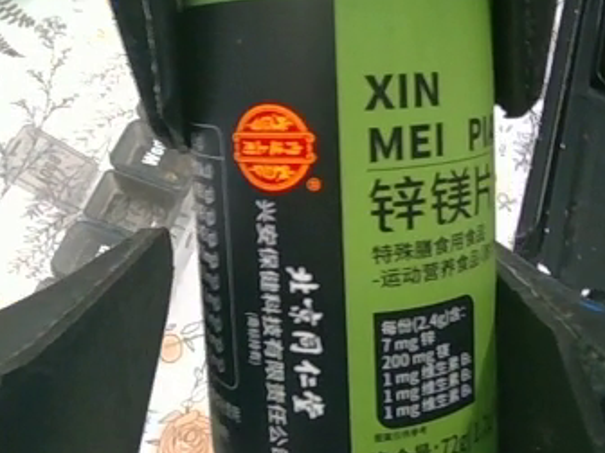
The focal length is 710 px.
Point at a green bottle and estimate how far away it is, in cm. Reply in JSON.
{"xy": [337, 22], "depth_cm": 9.0}
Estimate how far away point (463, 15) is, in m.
0.10
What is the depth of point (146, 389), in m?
0.13
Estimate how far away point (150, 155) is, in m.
0.33
